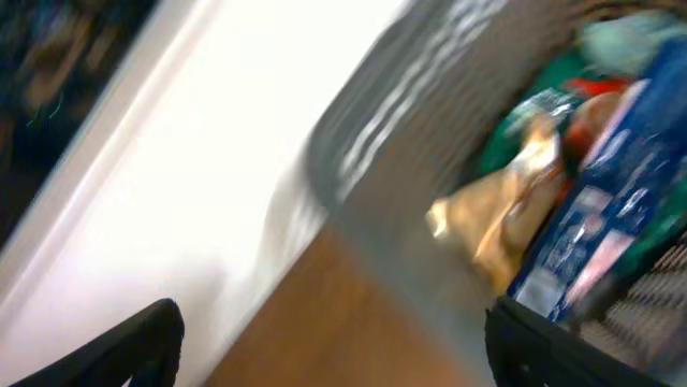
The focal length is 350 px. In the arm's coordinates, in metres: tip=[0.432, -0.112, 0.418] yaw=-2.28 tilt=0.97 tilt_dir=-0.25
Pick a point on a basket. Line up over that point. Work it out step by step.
Basket: at (437, 82)
Going straight down, the gripper lands at: (531, 331)
Offset right in the picture ≈ -0.029 m
Offset up in the picture ≈ 0.253 m
Picture right, in the arm's axes = (cos(yaw), sin(yaw)) = (cos(-2.28), sin(-2.28)) = (-0.651, -0.759)
Picture up, in the arm's axes = (-sin(yaw), cos(yaw)) = (0.759, -0.651)
Move = offset right × picture right + offset up × picture up = -0.029 × (-0.651, -0.759) + 0.253 × (0.759, -0.651) = (0.211, -0.143) m
New position = tip + move = (0.432, -0.112) + (0.211, -0.143) = (0.643, -0.255) m
Distance to move = √(0.211² + (-0.143)²) = 0.255 m
Already lined up (within 0.02 m)? 0.255 ≥ 0.02, so no
